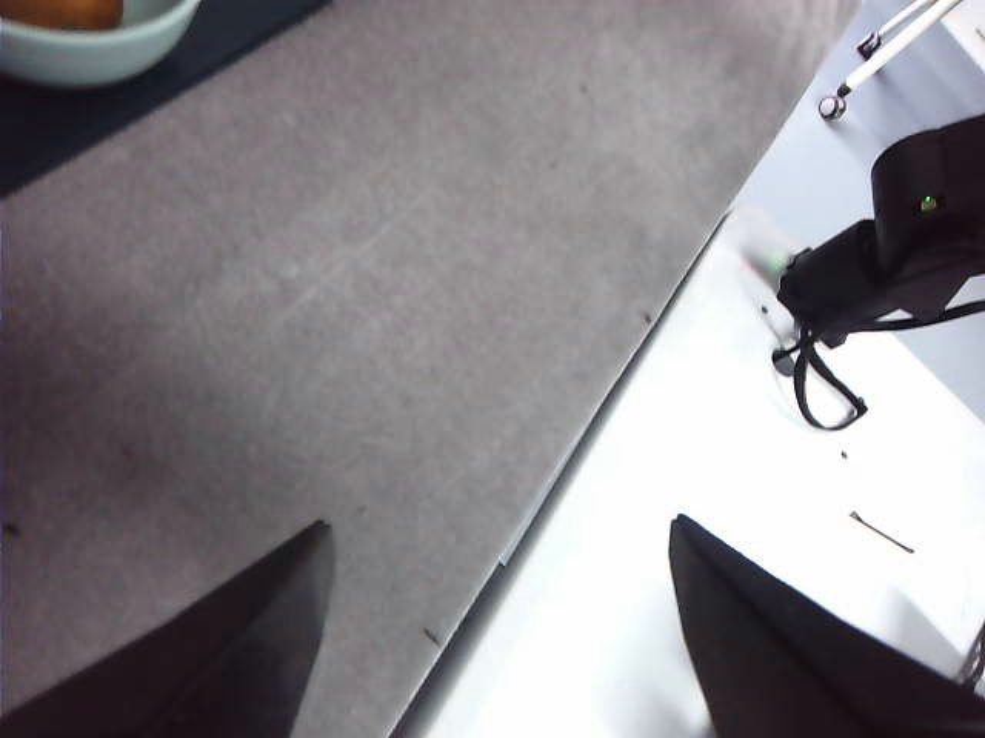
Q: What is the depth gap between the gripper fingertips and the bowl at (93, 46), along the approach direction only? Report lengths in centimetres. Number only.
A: 18
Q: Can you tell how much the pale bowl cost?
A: No, I can't tell its price from what I see.
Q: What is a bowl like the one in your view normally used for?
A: Holding food
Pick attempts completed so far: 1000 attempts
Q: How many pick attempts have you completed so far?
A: I have completed 1000 pick attempts so far.
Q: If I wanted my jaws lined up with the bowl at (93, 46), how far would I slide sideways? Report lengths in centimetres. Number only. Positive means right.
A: -15
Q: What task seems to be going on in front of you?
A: I can't tell for sure, but it looks like a tabletop manipulation task, with my gripper open and holding nothing.
